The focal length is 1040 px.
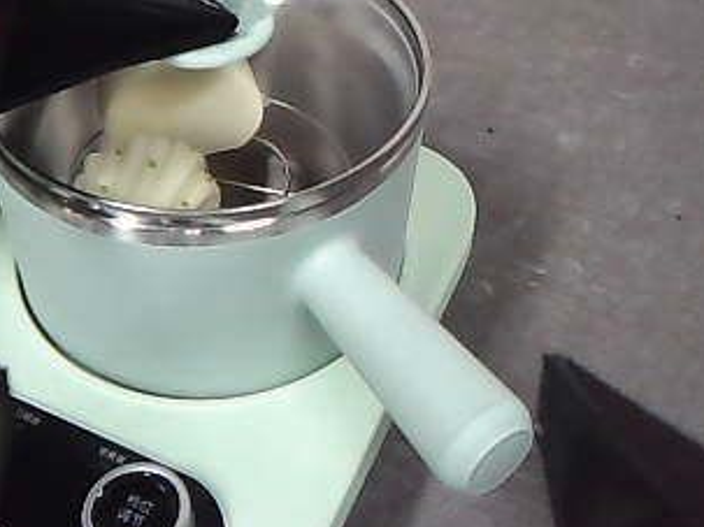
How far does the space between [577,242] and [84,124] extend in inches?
9.48

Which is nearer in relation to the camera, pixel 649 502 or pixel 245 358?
pixel 649 502

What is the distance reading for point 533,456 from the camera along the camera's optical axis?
425mm

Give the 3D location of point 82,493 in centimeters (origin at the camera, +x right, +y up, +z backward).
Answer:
(-8.6, -7.3, -33.9)

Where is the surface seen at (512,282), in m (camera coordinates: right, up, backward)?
(0.072, -0.008, -0.487)

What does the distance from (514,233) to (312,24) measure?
0.166 meters

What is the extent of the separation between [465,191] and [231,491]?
16.9cm

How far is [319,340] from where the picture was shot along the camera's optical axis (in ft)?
1.202

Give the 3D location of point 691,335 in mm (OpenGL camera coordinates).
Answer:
(145, -30, -470)

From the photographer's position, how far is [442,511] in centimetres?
40.8

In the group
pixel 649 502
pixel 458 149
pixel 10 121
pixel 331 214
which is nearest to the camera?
pixel 649 502

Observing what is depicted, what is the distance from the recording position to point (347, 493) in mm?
351

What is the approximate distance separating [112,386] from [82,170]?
77 millimetres

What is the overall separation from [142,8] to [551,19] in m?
0.375

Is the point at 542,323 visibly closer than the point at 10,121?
No

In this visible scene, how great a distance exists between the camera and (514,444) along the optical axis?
0.297 metres

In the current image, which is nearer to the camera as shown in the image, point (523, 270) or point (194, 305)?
point (194, 305)

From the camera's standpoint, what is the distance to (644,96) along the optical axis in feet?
1.909

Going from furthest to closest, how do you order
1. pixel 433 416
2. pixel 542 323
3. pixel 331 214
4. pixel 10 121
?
pixel 542 323 → pixel 10 121 → pixel 331 214 → pixel 433 416

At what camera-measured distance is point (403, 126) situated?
337mm

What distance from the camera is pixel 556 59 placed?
1.971 feet

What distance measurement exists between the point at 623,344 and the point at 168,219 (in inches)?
9.32

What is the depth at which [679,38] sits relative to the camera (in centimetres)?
61.9
